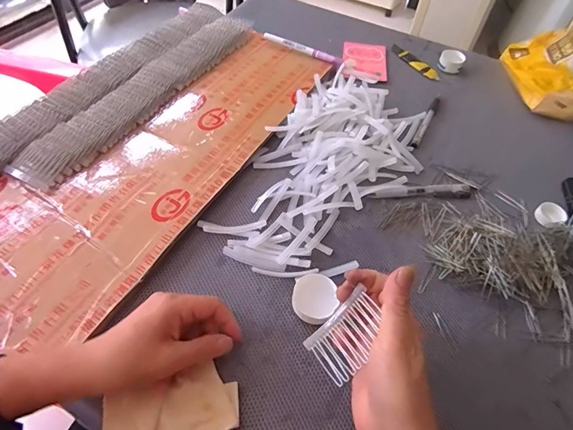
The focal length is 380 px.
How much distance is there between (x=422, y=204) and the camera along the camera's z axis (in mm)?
446

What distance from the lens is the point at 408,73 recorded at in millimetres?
602

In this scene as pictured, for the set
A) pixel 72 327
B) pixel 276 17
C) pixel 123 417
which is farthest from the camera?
pixel 276 17

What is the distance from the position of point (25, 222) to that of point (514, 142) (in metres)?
0.605

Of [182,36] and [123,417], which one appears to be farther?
[182,36]

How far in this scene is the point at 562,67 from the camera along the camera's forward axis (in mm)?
544

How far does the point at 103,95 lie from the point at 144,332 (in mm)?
359

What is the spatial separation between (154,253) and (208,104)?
238 millimetres

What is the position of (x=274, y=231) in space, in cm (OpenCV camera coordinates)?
(-1.3, 1.7, 41.6)

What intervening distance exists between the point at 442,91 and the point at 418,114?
75 millimetres

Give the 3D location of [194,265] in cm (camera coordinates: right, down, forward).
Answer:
(-9.4, 5.1, 39.4)

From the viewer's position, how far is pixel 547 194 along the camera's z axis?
46.4 cm

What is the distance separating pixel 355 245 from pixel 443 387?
0.500ft

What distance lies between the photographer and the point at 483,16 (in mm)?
1702

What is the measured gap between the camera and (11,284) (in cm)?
36.0

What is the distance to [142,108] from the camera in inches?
19.36

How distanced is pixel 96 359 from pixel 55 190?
8.88 inches

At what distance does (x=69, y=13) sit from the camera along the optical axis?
3.712ft

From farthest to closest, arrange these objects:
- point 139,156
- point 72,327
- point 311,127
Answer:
point 311,127, point 139,156, point 72,327

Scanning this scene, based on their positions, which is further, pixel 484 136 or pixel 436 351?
pixel 484 136

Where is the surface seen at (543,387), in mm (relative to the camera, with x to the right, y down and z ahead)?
(224, 149, 342)

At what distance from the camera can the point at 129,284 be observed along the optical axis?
0.363 metres

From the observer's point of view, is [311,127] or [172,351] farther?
[311,127]
